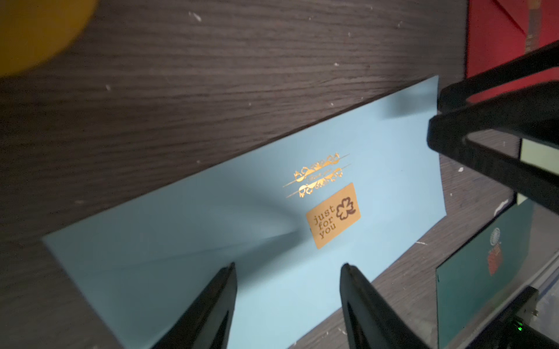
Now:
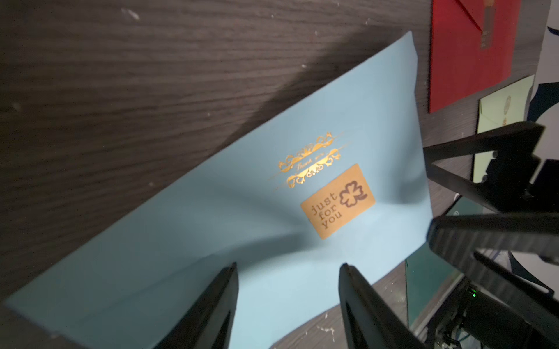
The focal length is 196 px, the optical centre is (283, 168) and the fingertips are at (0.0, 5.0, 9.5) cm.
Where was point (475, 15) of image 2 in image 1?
[518, 18]
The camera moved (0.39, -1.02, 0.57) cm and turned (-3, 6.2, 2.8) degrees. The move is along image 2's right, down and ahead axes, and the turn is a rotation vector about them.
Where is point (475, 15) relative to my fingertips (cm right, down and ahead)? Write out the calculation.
In image 1: (518, 18)
Lens distortion: small
With the camera's turn undone = (518, 18) rotated by (3, -6.2, -2.8) degrees = (473, 9)
Parallax in y = 9 − 15 = -6 px, too small to triangulate
Depth by eye ≈ 17.4 cm
Right of the camera ≈ 17.2 cm
Down from the camera ≈ -12.9 cm
Offset = (right, down, depth) − fingertips = (17.2, -12.9, 17.4) − (0.0, 5.0, 9.5) = (17.2, -17.9, 7.9) cm
Between the fingers? no
